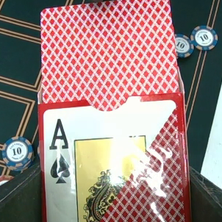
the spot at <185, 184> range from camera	117 mm
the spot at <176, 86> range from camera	128 mm
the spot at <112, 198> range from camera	118 mm
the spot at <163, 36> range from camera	135 mm
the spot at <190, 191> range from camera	117 mm
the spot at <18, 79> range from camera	424 mm
